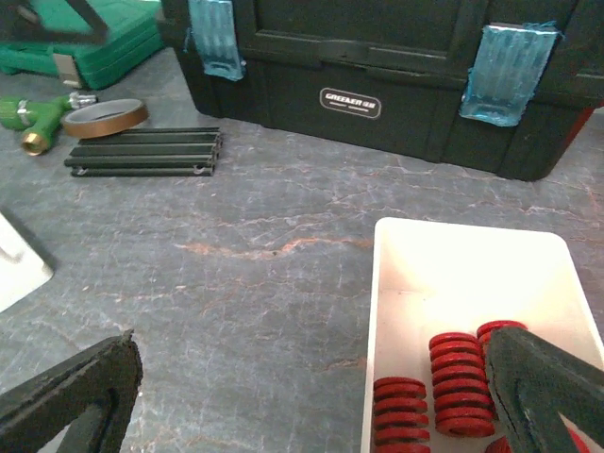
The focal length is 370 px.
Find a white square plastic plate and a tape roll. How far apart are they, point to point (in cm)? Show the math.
White square plastic plate: at (445, 277), depth ≈ 25.1 cm
Tape roll: at (97, 125), depth ≈ 38.0 cm
Difference across the image ≈ 34.2 cm
Depth difference = 38.0 - 25.1 = 12.9 cm
Total distance = √(difference across the image² + depth difference²) = √(34.2² + 12.9²) = 36.6 cm
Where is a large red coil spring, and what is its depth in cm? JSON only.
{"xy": [401, 420], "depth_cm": 18.7}
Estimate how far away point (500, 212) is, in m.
0.321
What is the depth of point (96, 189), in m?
0.367
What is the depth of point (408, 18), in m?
0.273
